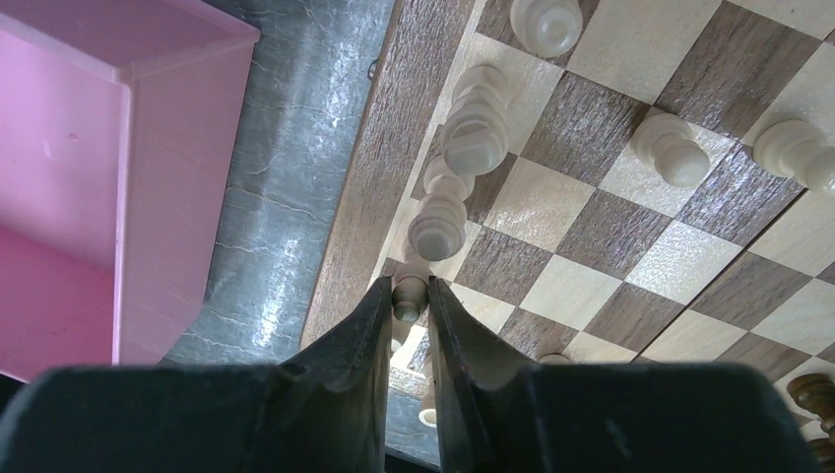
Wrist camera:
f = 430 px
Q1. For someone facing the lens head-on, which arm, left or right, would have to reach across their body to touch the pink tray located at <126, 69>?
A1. left

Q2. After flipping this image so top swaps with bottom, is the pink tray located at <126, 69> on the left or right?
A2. left

